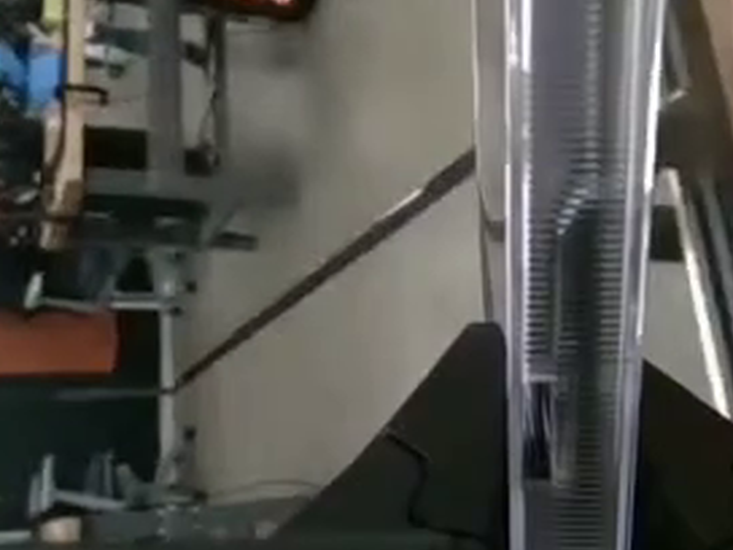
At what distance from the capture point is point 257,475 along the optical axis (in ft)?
11.747

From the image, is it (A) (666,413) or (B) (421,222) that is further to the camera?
(B) (421,222)

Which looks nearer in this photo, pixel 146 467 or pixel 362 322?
pixel 362 322

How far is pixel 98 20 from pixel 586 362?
11.666 feet

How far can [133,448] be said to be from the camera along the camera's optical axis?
4.544 meters

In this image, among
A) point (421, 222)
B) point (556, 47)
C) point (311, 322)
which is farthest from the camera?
point (311, 322)

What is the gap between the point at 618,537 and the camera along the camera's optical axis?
2.86 inches

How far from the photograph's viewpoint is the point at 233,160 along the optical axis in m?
3.544

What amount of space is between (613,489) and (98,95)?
3.395m

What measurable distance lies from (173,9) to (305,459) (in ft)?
5.714

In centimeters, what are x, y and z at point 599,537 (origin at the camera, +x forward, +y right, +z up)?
(7.3, 2.0, -2.2)

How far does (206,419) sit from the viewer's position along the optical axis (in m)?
4.246

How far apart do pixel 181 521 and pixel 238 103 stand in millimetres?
1661

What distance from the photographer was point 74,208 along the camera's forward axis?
3291 mm

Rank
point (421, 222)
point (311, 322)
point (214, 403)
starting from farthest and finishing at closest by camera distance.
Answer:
point (214, 403)
point (311, 322)
point (421, 222)

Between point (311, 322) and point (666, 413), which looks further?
point (311, 322)

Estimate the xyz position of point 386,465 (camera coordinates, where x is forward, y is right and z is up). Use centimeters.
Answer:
(7.1, 0.2, -1.5)

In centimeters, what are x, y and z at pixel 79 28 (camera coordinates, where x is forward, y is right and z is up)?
(328.6, -103.5, 90.3)

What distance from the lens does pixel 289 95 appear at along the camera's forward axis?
355.3cm

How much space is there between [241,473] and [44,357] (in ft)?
4.558

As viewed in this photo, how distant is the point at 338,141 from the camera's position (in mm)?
3067

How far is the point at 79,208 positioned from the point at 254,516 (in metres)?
1.288

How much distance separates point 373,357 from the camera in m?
2.682
